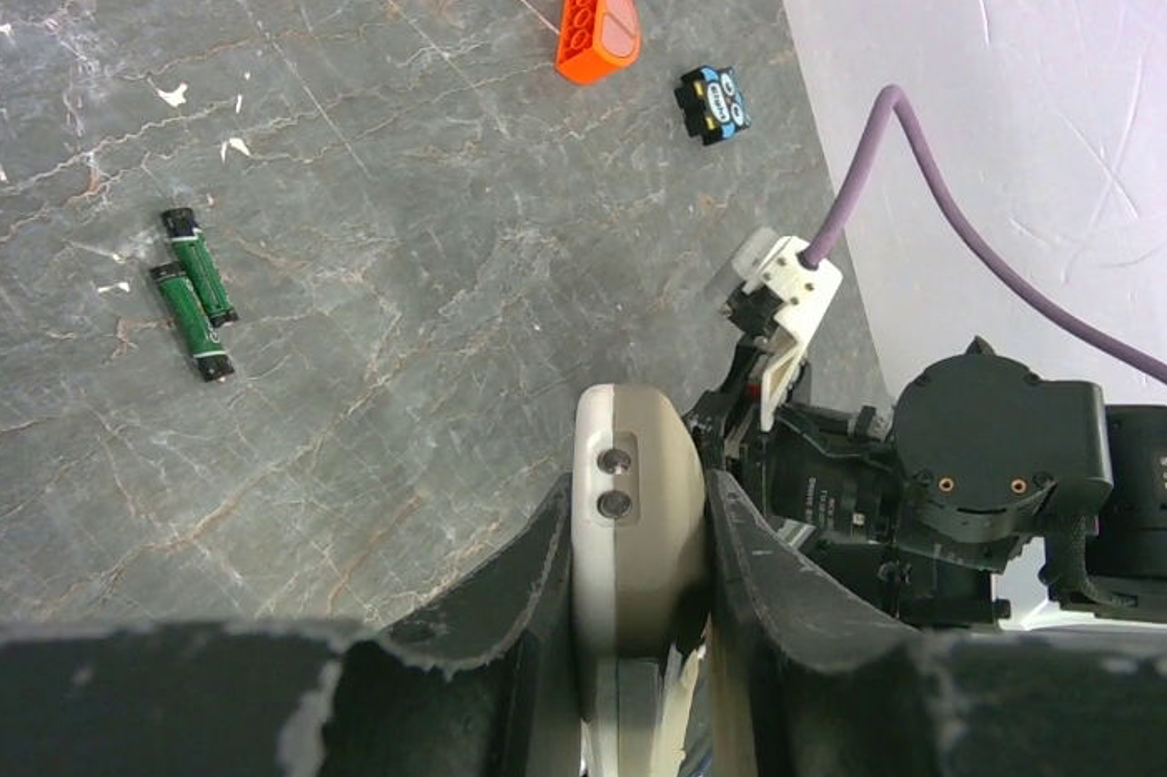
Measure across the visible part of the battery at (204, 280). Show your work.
Actual size ≈ 4.2 cm
Endpoints: (174, 209), (223, 323)
Size in pixels = √((223 − 174)² + (323 − 209)²) = 124 px
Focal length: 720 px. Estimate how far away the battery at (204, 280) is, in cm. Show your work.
Distance = focal length × actual size / size in pixels = 720 × 4.2 / 124 = 24.4 cm
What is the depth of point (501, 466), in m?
0.36
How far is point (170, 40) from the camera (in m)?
0.26
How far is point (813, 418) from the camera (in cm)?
33.1
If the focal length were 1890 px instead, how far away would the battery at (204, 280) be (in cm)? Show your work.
Distance = focal length × actual size / size in pixels = 1890 × 4.2 / 124 = 64.0 cm
